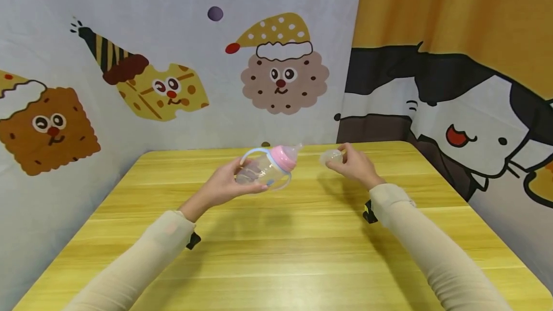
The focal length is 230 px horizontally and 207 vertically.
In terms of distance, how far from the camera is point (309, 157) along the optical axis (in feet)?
2.601

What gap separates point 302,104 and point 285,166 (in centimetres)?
37.9

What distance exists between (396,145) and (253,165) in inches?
23.60

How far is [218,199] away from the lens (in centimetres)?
42.2

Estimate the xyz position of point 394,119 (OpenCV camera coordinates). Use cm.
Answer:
(43.5, -14.5, 83.1)

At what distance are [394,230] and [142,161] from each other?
80.7cm

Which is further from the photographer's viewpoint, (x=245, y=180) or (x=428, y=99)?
(x=428, y=99)

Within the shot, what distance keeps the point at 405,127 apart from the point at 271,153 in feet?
2.149

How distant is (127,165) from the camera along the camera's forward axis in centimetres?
76.9

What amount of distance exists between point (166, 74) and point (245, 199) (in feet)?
1.527

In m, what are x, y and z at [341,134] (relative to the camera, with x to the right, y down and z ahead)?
(0.242, -0.088, 0.839)

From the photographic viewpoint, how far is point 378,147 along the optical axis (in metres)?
0.812

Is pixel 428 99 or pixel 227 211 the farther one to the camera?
pixel 428 99

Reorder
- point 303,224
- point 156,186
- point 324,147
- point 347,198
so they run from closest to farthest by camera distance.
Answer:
point 303,224, point 347,198, point 156,186, point 324,147

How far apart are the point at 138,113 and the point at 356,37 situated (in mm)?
717

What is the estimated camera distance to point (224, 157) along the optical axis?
82.2 centimetres

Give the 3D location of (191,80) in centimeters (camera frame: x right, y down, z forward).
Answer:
(-25.5, -24.7, 69.0)

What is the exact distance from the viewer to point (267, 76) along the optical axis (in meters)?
0.692

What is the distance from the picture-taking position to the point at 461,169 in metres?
0.641

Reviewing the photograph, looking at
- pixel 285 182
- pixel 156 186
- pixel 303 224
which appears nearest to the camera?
pixel 285 182

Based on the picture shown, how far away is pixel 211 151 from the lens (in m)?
0.851

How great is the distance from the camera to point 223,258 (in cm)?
48.0

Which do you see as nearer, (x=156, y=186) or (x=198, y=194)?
(x=198, y=194)
